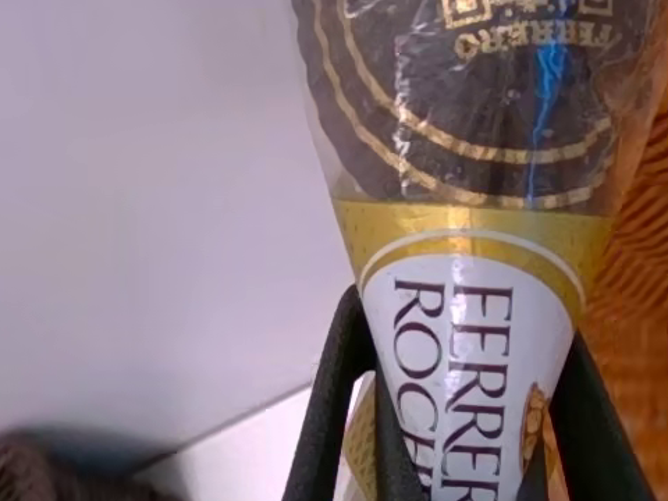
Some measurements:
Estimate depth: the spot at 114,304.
about 32.2 cm
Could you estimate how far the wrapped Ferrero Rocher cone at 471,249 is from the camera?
about 7.7 cm
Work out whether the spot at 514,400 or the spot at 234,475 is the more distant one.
the spot at 234,475
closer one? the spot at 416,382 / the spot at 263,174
the spot at 416,382
